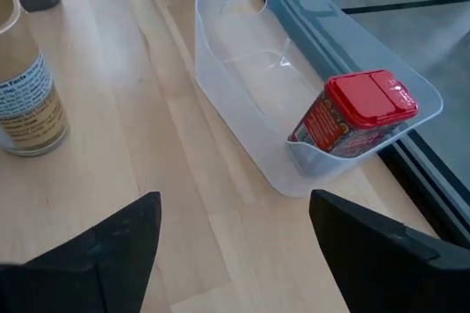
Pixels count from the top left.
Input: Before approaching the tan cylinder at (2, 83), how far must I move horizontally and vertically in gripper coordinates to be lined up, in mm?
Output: 134 mm to the left, then 38 mm up.
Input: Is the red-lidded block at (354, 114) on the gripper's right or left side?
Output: Right.
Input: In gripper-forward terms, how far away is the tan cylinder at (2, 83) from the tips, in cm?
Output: 8.0 cm.
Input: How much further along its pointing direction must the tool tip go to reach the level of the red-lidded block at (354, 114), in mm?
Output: 104 mm.
